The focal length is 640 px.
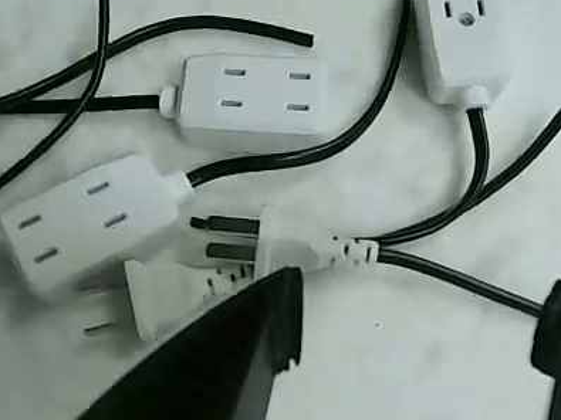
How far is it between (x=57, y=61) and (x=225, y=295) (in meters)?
0.107

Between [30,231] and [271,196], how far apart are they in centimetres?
7.5

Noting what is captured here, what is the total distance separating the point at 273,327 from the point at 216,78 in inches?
4.69

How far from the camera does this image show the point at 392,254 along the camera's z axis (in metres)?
0.207

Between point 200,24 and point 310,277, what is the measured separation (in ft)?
0.343

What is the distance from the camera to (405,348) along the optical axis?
20.2 cm

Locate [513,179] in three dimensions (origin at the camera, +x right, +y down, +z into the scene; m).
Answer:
(0.082, -0.011, 0.222)

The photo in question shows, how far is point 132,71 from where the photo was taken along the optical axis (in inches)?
9.40

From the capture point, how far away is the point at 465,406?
0.196 metres

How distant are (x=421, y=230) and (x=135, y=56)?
122mm

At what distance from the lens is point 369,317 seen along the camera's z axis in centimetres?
20.6

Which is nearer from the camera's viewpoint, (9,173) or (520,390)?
(520,390)

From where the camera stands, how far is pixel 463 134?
0.228 metres

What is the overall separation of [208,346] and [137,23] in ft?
0.564

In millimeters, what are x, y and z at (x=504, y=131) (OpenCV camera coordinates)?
(81, -29, 229)

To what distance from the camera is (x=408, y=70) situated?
0.238 m

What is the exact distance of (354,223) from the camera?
8.54 inches

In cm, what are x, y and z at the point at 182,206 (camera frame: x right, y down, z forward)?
(-3.3, -0.1, 21.9)

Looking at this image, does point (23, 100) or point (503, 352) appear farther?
point (23, 100)

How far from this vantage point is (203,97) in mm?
213
